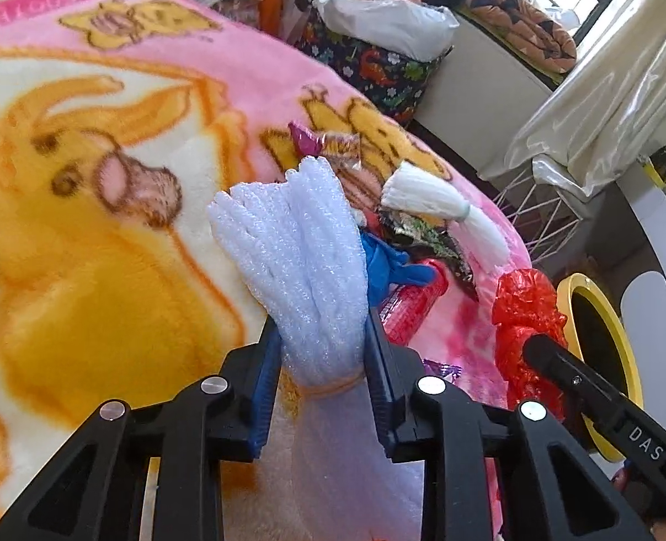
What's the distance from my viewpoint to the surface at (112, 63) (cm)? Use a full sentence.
The camera sees the surface at (112, 63) at a depth of 23.5 centimetres.

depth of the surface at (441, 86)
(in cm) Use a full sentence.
Along the camera's viewing axis, the surface at (441, 86) is 131.5 centimetres out.

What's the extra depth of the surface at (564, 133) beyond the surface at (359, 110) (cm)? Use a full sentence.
The difference in camera distance, the surface at (564, 133) minus the surface at (359, 110), is 72.9 centimetres.

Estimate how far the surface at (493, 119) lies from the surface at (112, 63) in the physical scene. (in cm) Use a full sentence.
Going straight from the surface at (112, 63) to the surface at (493, 119) covers 147.7 centimetres.

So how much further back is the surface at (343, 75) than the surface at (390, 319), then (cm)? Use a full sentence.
Along the depth axis, the surface at (343, 75) lies beyond the surface at (390, 319) by 84.9 centimetres.

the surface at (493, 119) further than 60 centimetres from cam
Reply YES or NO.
YES.

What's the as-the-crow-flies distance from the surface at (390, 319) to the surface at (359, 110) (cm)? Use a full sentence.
Measured point to point, the surface at (390, 319) and the surface at (359, 110) are 25.9 centimetres apart.

